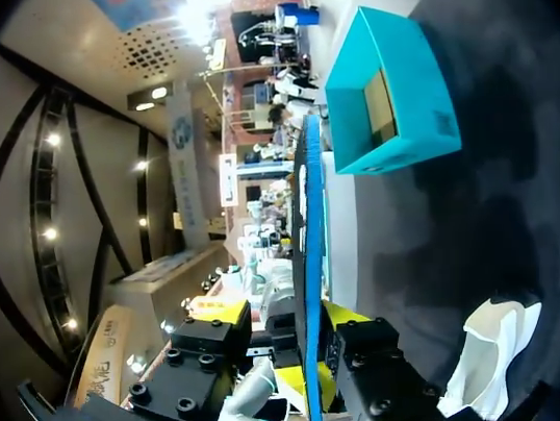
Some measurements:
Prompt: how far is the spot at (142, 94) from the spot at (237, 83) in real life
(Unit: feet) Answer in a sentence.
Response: A string stretched from the spot at (237, 83) to the spot at (142, 94) would measure 10.1 ft.

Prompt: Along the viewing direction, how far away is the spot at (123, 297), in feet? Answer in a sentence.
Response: From the lens, the spot at (123, 297) is about 12.8 ft away.

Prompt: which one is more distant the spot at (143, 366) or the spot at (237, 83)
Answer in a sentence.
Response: Between the spot at (143, 366) and the spot at (237, 83), the object deeper in the scene is the spot at (237, 83).

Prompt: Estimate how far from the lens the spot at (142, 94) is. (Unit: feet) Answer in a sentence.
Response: Measured from the camera, the spot at (142, 94) is 16.7 ft away.

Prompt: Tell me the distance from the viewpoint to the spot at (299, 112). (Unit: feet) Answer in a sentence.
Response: Looking through the camera, the spot at (299, 112) is about 7.6 ft away.

